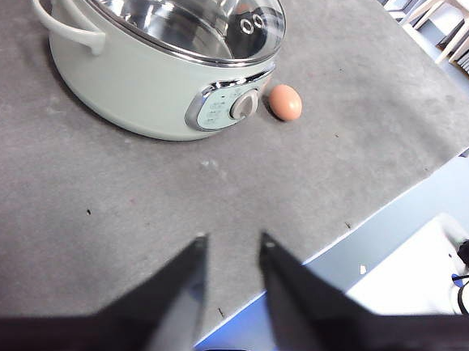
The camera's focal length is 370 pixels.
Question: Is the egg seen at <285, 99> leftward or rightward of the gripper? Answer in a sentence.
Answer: The lateral correction needed for the egg seen at <285, 99> is to the right.

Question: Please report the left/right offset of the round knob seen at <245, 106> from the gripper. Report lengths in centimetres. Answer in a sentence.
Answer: The lateral offset of the round knob seen at <245, 106> from the gripper fingertips is 1.2 centimetres right.

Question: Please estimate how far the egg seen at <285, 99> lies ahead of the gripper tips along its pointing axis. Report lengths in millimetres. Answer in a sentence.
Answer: The axial distance from the jaws to the egg seen at <285, 99> is 416 millimetres.

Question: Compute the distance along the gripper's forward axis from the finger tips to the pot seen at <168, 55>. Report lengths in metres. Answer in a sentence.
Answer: Along the tool axis, the pot seen at <168, 55> sits beyond the tool tip by 0.217 metres.

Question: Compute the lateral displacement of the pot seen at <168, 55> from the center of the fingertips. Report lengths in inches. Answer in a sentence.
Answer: Lining my fingers up with the pot seen at <168, 55> takes a sideways move of 2.2 inches left.

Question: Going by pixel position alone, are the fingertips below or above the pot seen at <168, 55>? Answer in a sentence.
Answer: The fingertips appear below the pot seen at <168, 55> in the frame.

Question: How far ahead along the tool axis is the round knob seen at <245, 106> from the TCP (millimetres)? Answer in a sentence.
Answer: The along-axis distance from the fingertips to the round knob seen at <245, 106> works out to 279 millimetres.

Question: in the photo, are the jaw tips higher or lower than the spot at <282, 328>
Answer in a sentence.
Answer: In the photo, the jaw tips appear higher than the spot at <282, 328>.

